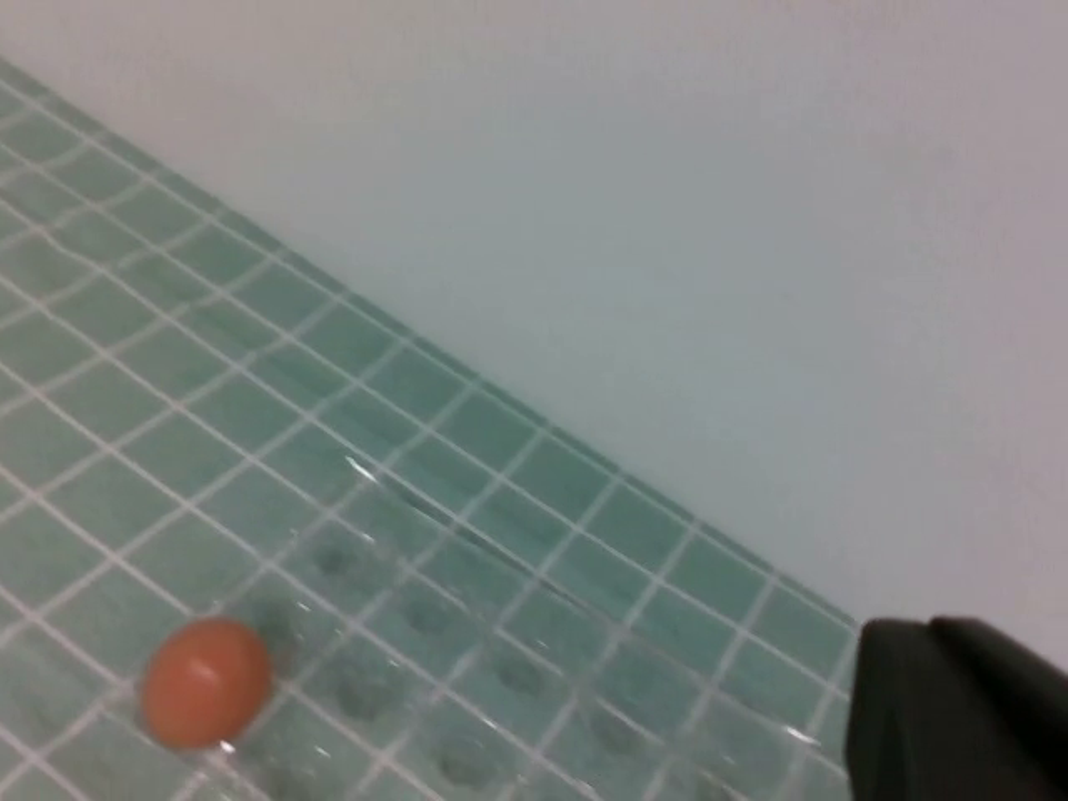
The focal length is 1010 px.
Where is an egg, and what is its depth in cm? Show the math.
Pixel: (206, 681)
Endpoints: (160, 645), (249, 723)
Size in pixels = sqrt((249 - 160)^2 + (723 - 645)^2) = 118 px
Physical size ≈ 4.4 cm
Depth = focal length * physical size / size in pixels = 1010 * 4.4 / 118 = 37.7 cm
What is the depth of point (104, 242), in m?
0.542
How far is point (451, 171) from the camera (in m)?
0.479
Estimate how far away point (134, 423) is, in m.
0.468
